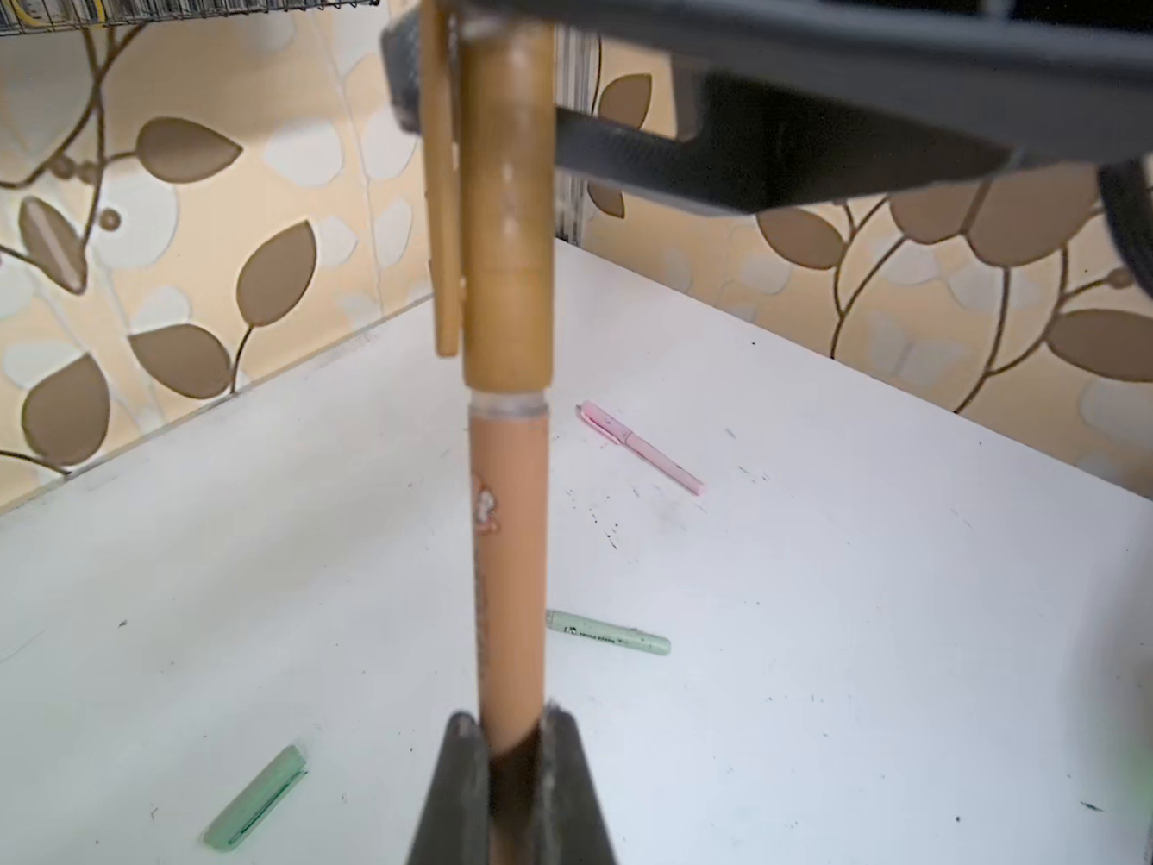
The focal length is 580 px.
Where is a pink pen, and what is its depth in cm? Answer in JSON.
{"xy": [592, 413], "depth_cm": 55.4}
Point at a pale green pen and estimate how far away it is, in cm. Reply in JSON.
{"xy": [562, 622], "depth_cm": 39.9}
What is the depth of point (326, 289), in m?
0.654
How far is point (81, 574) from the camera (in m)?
0.446
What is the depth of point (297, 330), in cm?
65.0
